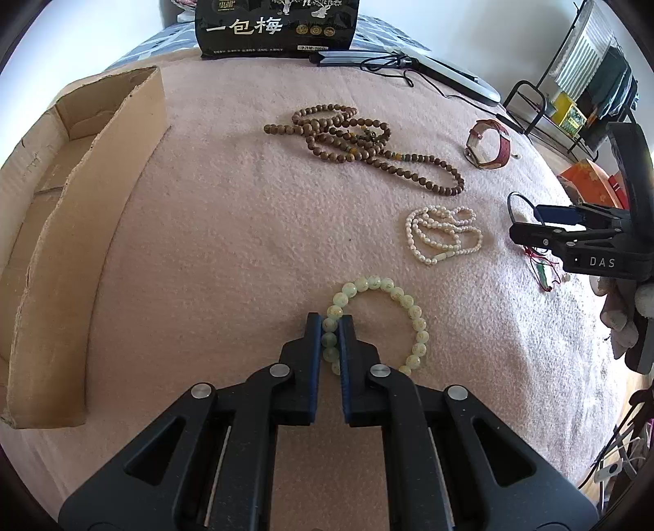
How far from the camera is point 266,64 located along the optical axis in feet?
0.865

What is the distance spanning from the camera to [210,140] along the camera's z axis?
0.173m

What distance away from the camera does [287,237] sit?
5.65 inches

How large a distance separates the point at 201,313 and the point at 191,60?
0.394 metres

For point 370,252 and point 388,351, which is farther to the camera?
point 370,252

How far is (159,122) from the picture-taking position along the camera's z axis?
0.500 feet

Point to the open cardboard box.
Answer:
(62,213)

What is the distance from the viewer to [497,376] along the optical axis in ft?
0.410

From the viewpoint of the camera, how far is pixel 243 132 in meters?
0.182

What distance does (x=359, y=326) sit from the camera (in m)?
0.127

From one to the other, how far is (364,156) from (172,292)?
0.162 m

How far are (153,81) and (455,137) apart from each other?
1.014 ft

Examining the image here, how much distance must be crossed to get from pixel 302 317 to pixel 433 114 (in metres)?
0.297

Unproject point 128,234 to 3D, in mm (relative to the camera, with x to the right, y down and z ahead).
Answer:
(-128, -15, 125)

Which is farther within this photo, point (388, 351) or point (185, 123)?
point (185, 123)

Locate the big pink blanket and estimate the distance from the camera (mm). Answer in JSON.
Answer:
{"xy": [228, 228], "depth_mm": 140}

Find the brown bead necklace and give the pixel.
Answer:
(368,142)

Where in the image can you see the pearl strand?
(442, 235)

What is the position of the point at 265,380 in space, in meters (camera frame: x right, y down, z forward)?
(-0.019, 0.038, 0.070)

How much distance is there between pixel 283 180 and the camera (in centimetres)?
16.4

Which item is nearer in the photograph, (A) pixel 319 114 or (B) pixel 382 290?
(B) pixel 382 290

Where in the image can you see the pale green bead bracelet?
(412, 313)
